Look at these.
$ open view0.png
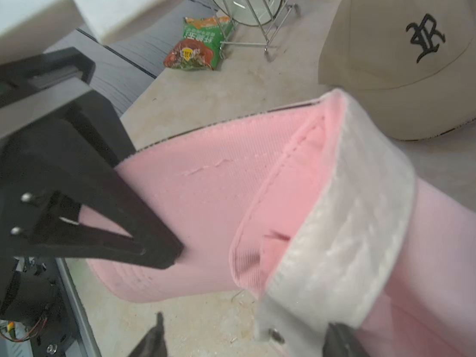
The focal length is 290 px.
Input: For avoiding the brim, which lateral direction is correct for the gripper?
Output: Left
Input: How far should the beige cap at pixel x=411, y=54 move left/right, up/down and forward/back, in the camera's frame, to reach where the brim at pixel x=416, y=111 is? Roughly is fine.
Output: 1 cm right, 6 cm down, 1 cm forward
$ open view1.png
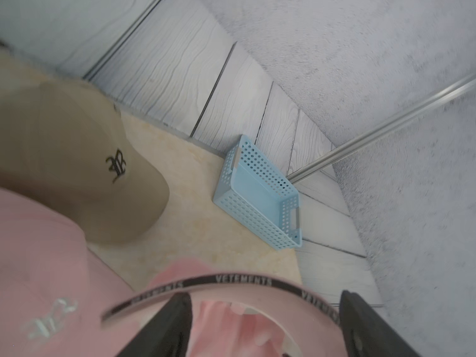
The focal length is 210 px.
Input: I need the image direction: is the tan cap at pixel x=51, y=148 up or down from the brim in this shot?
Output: Up
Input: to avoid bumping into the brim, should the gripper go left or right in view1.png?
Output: Right
